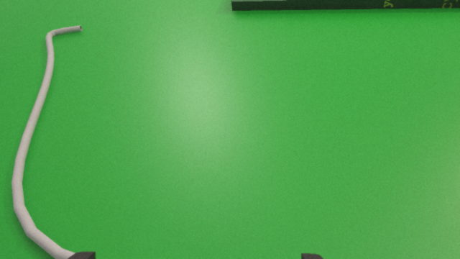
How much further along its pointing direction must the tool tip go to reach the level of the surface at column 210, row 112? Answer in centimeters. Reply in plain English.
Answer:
About 12.7 cm, forward only.
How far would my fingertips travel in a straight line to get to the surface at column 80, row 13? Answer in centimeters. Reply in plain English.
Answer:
34.9 cm away.
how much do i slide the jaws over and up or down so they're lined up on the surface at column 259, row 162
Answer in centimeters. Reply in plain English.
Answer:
Just 2.8 cm to the right and 1.4 cm up.
